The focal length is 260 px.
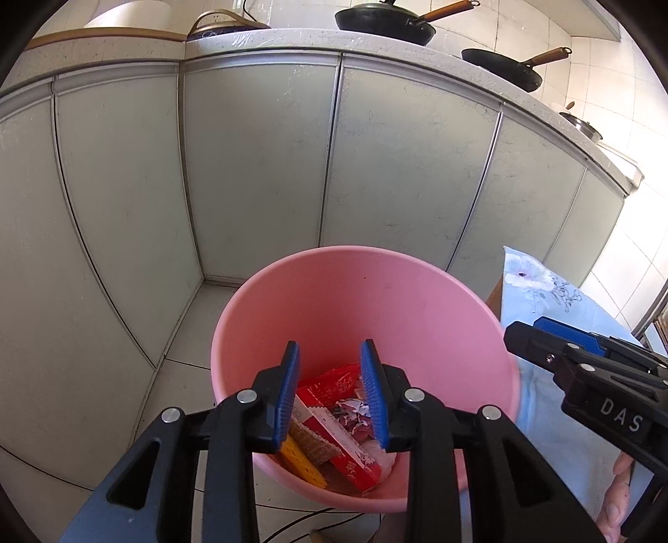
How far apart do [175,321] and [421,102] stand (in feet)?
2.803

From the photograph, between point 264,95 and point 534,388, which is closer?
point 534,388

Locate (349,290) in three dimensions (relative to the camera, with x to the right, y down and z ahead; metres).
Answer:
(0.018, 0.008, 0.271)

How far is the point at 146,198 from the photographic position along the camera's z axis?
17.11 inches

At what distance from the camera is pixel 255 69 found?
15.96 inches

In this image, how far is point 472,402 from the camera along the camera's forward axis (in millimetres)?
181

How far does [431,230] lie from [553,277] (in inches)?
17.09

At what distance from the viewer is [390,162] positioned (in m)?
0.555

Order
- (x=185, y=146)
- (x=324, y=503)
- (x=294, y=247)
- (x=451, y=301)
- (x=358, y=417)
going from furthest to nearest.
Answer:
(x=294, y=247)
(x=185, y=146)
(x=358, y=417)
(x=451, y=301)
(x=324, y=503)

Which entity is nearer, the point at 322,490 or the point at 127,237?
the point at 322,490

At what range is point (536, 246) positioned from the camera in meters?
0.666

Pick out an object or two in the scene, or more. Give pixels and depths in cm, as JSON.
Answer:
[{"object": "red wrapper", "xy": [334, 386], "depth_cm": 30.8}, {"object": "pink bin", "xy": [363, 292], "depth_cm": 27.4}, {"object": "bin stand pale cabinet doors", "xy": [259, 158], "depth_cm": 55.6}, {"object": "blue flowered cloth", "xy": [538, 287], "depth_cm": 24.1}]

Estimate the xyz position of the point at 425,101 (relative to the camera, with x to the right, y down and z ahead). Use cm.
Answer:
(20.9, -40.9, 44.6)

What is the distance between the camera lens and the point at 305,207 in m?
0.644

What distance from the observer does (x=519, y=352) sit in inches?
4.51

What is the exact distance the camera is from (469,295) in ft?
0.707

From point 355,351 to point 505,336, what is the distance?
8.33 inches

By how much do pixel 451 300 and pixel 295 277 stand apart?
0.495 ft
